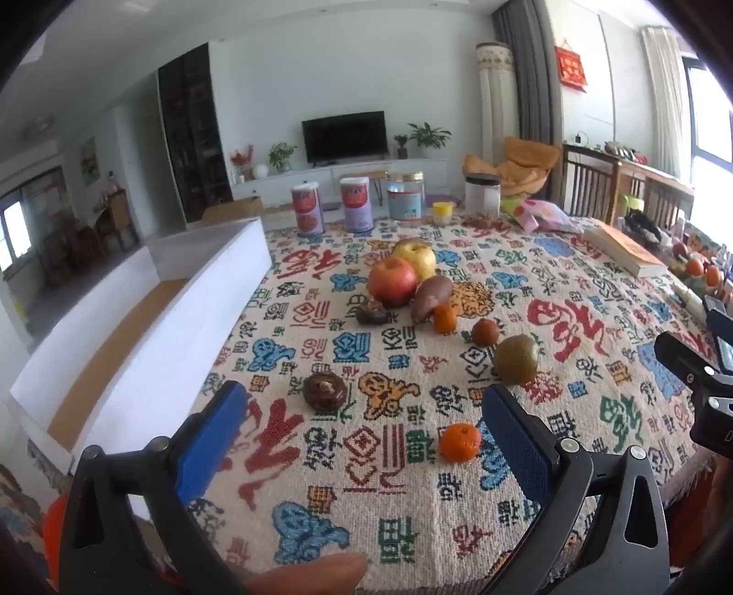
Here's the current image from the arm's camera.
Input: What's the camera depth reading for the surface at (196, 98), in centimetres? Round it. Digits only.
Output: 217
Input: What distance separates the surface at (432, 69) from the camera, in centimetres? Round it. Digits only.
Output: 212
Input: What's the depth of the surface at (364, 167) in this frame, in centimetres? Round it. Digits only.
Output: 265
